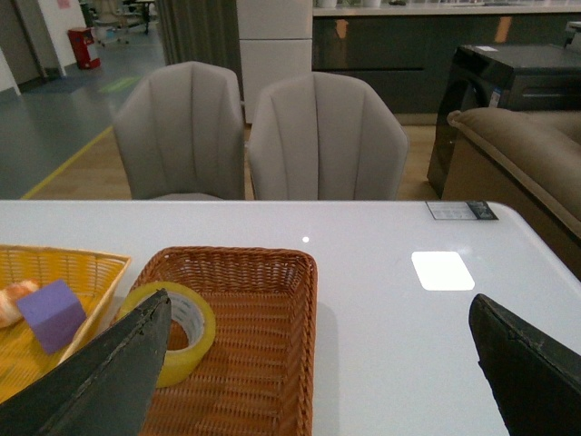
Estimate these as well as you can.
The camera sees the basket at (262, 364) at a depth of 44.9 centimetres.
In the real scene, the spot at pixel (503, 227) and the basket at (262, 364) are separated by 59.2 centimetres, point to point.
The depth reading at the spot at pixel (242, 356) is 45.8 centimetres.
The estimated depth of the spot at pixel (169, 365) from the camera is 39.6 centimetres.
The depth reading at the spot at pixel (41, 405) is 6.1 centimetres.
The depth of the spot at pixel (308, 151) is 104.3 centimetres.
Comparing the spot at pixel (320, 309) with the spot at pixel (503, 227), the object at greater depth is the spot at pixel (503, 227).
